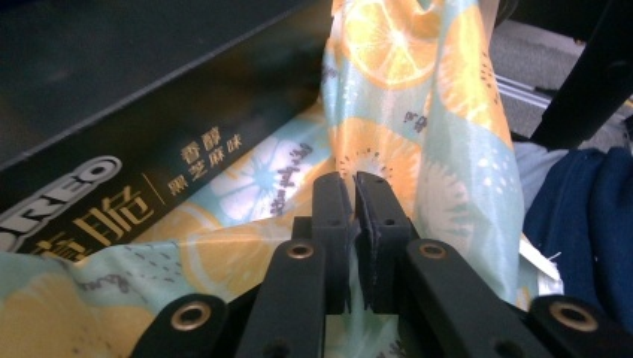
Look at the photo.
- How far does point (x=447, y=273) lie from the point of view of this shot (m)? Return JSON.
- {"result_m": 0.062}
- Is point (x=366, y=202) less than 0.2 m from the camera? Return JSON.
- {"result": true}
